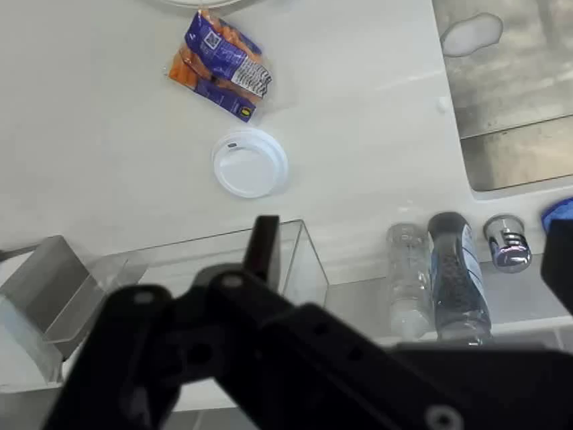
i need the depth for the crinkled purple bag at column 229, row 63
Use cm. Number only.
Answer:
47
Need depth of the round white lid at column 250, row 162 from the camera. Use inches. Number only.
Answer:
22
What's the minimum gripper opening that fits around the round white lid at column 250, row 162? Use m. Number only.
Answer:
0.09
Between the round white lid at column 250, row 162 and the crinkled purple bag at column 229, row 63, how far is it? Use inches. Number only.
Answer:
5
